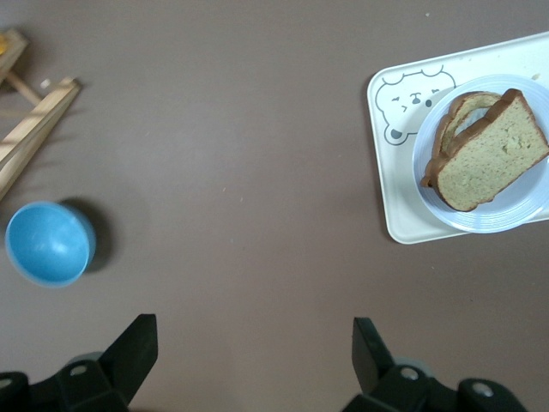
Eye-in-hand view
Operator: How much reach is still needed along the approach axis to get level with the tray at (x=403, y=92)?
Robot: Around 0.341m.
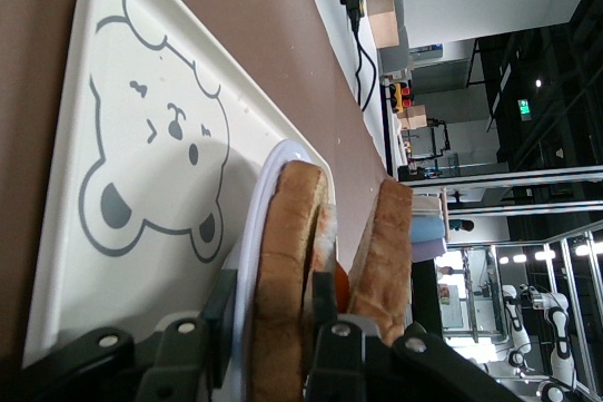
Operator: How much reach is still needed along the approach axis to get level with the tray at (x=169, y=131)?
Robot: Around 0.038m.
